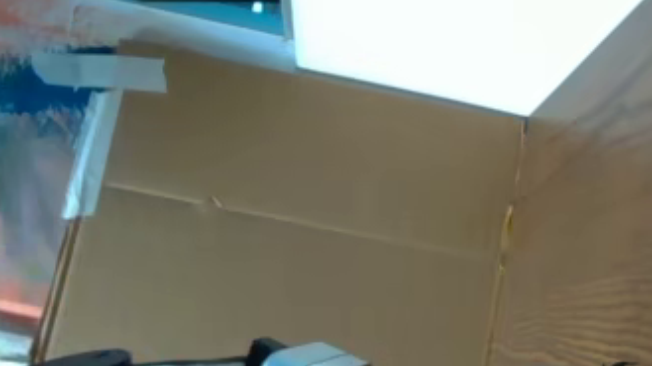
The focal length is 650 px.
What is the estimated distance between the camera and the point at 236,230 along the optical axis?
0.896m

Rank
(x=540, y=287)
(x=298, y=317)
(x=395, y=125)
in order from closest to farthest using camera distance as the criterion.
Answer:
1. (x=540, y=287)
2. (x=298, y=317)
3. (x=395, y=125)

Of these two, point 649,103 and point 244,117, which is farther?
point 244,117

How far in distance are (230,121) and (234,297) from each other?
248 millimetres

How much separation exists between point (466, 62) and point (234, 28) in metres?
0.349

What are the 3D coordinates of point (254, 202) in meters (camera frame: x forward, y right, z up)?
(0.905, -0.097, -0.028)

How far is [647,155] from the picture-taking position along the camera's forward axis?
1.671 ft

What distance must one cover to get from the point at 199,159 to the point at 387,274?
1.008ft

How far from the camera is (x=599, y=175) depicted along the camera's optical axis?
0.602 m

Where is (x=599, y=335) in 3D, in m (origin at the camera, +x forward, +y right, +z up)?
(0.524, 0.233, -0.130)

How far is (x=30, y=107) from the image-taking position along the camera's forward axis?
3.070 ft

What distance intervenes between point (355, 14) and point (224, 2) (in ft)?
0.890

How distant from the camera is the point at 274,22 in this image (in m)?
0.958

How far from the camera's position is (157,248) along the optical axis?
89.1cm

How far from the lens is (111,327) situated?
2.849ft

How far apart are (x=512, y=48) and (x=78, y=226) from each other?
61.3cm

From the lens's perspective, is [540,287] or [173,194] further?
[173,194]

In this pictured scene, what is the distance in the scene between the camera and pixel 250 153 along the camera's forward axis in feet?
3.020

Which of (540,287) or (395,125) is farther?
(395,125)

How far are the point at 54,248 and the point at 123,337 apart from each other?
0.154 meters

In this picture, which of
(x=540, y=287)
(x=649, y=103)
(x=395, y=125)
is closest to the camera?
(x=649, y=103)

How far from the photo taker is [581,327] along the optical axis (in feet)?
1.860

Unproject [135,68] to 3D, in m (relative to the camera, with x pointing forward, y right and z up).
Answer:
(0.947, -0.268, 0.162)
